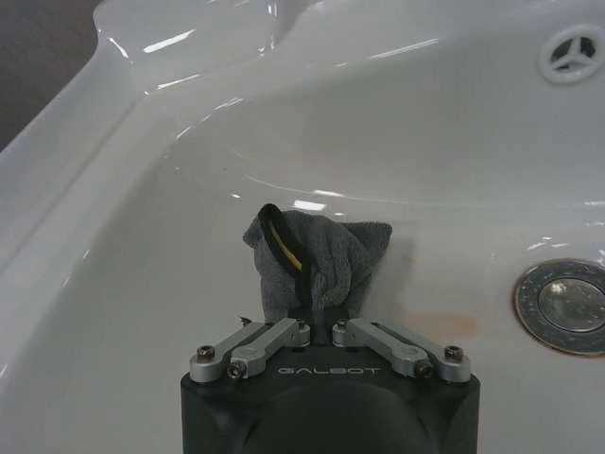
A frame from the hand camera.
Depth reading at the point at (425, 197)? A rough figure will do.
27 cm.
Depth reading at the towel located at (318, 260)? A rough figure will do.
21 cm.
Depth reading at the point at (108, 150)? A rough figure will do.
31 cm.
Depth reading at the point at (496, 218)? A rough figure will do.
26 cm.
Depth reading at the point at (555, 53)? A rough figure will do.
18 cm.
